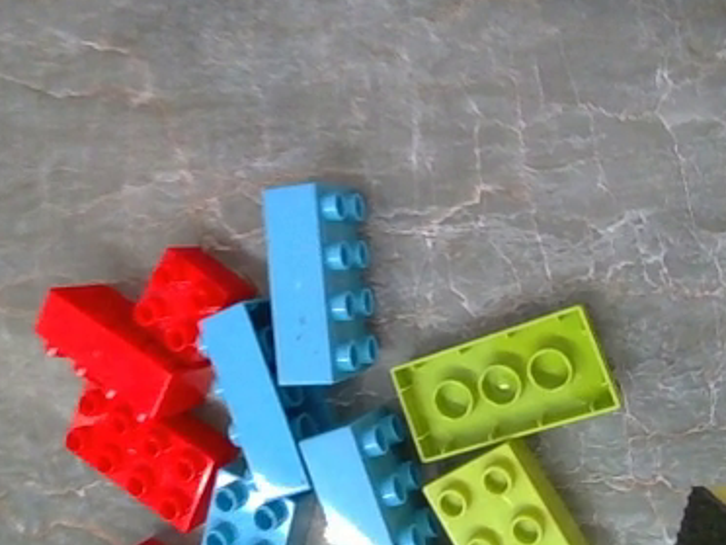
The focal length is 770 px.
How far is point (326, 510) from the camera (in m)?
0.24
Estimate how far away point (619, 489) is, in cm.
23.1
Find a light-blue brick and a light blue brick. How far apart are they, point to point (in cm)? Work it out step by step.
Light-blue brick: pixel (270, 415), depth ~ 24.6 cm
Light blue brick: pixel (387, 538), depth ~ 22.9 cm
Offset across the image ~ 4.9 cm
Depth offset = 24.6 - 22.9 = 1.7 cm
Distance = sqrt(offset across the image**2 + depth offset**2) = sqrt(4.9**2 + 1.7**2) = 5.2 cm
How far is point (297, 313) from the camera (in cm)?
24.2
